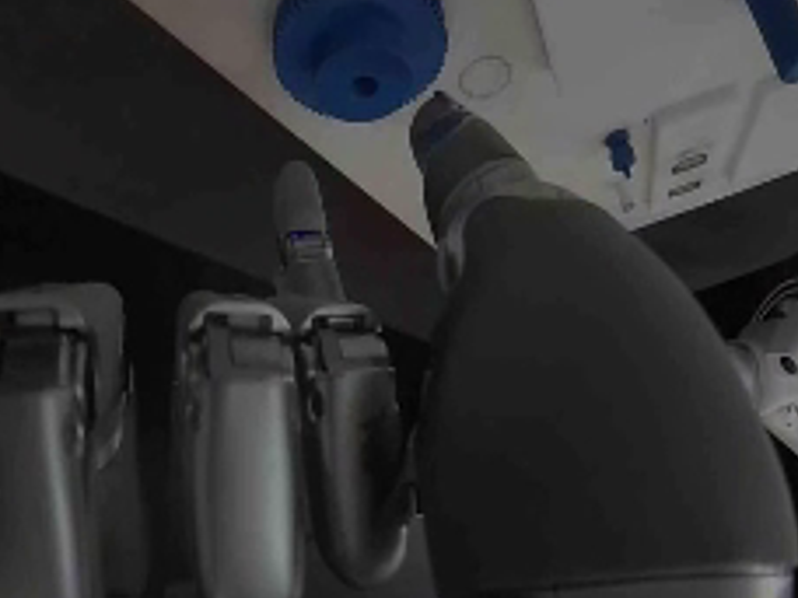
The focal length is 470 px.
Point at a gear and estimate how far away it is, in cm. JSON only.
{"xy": [358, 33], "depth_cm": 13.9}
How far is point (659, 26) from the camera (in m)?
0.156
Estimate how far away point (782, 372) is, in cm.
35.5
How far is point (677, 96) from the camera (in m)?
0.219
